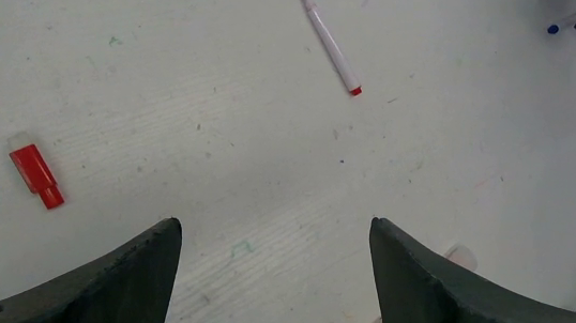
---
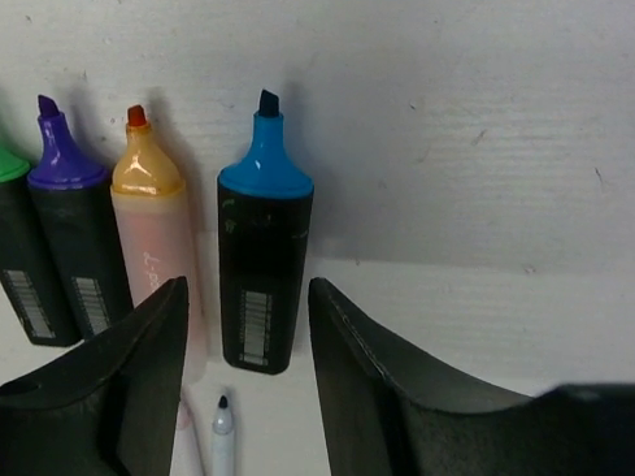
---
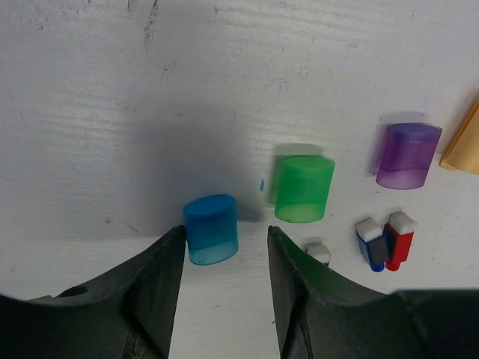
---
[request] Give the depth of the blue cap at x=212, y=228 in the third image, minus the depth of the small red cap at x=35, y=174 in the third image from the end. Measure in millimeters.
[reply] -71
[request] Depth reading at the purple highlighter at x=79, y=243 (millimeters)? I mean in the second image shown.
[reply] 164
